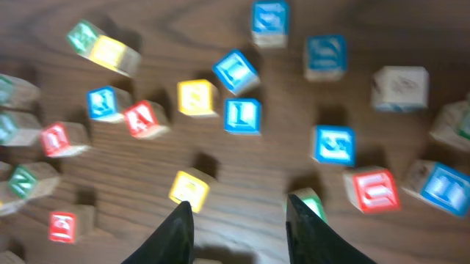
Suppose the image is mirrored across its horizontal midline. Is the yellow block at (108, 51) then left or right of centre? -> left
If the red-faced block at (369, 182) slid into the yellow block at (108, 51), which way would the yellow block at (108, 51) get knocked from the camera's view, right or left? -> left
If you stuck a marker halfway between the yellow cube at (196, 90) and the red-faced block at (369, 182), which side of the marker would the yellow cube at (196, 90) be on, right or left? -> left
